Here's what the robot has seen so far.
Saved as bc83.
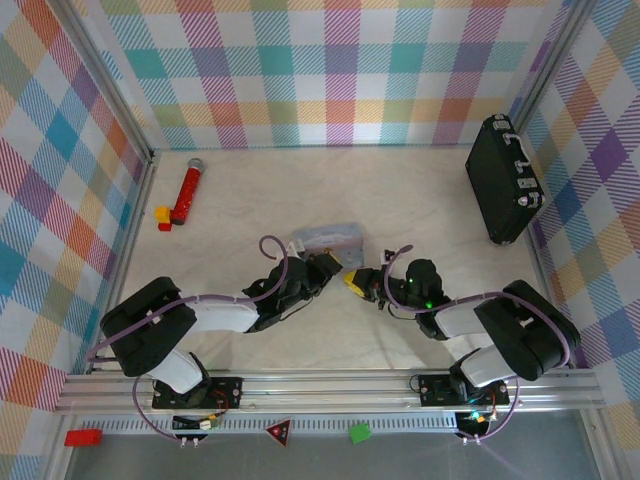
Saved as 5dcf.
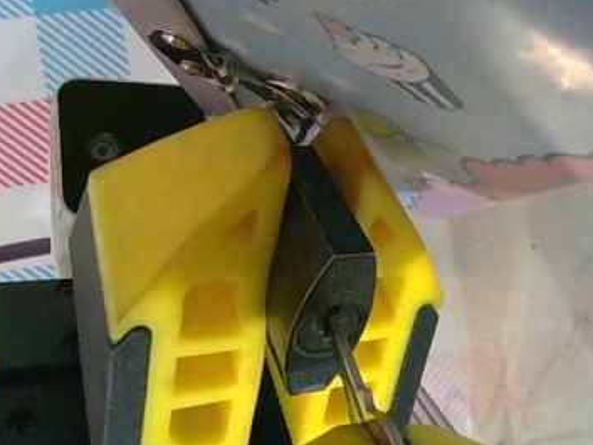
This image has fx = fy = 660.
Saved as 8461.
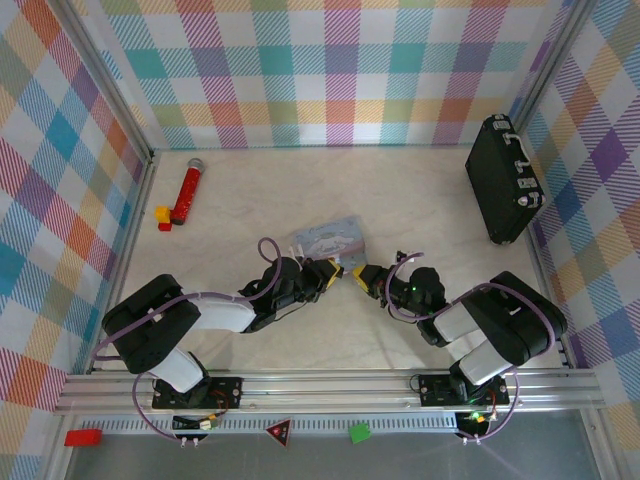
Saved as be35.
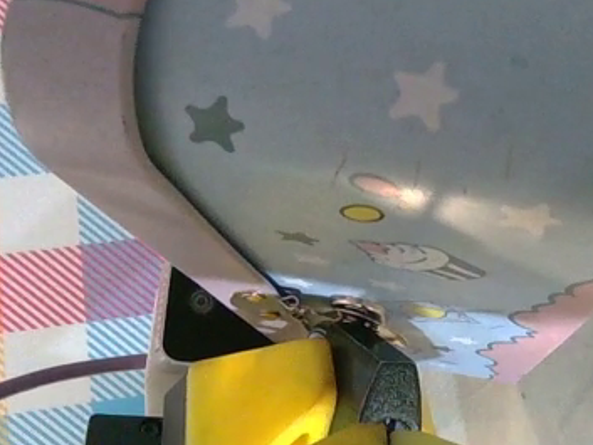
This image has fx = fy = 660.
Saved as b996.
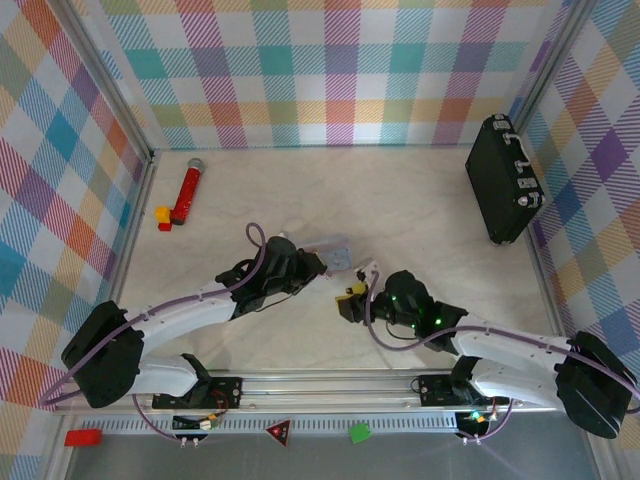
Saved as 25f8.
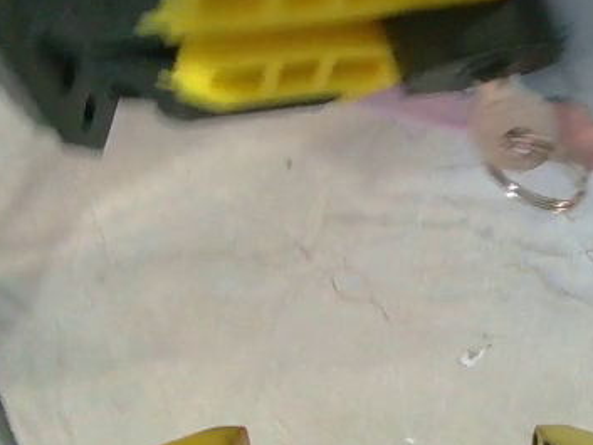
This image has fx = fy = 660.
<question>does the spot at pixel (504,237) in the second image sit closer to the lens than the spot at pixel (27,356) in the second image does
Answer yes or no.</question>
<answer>no</answer>
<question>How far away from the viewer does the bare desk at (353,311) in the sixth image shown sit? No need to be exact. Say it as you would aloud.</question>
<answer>twenty-five centimetres</answer>
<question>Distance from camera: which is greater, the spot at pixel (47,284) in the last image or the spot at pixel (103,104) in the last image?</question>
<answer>the spot at pixel (47,284) in the last image</answer>
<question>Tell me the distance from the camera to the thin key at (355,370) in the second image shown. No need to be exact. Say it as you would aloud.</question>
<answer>ten centimetres</answer>
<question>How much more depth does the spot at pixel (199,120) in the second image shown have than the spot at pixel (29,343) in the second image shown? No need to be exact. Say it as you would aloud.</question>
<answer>five centimetres</answer>
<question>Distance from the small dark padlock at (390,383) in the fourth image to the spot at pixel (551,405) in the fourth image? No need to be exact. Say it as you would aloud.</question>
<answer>twenty centimetres</answer>
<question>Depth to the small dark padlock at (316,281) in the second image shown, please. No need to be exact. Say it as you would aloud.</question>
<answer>ten centimetres</answer>
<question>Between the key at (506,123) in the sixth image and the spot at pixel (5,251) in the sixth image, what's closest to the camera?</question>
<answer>the key at (506,123) in the sixth image</answer>
